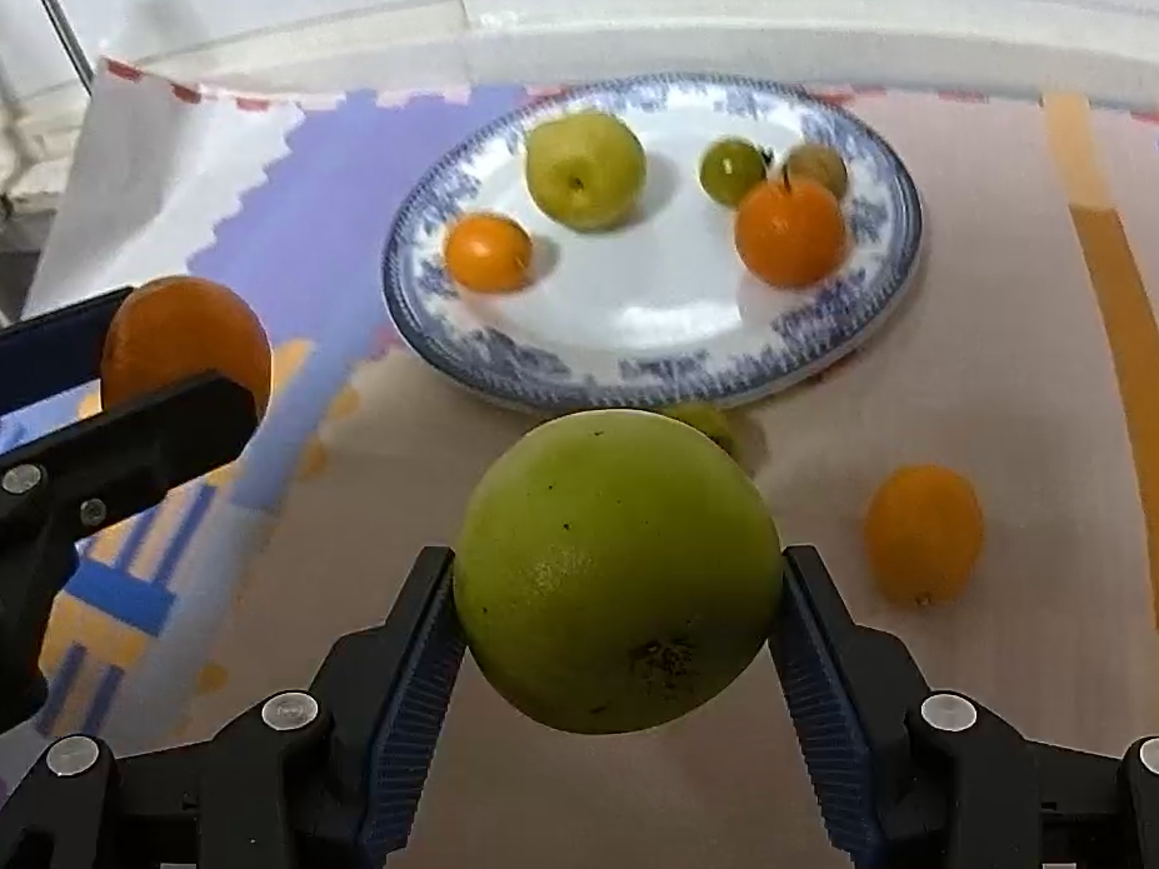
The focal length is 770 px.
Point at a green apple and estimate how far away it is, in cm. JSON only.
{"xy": [582, 164], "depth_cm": 29.2}
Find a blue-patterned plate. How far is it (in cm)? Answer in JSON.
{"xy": [638, 316], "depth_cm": 27.9}
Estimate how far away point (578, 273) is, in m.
0.301
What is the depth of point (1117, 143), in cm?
30.8
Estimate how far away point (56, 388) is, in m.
0.139
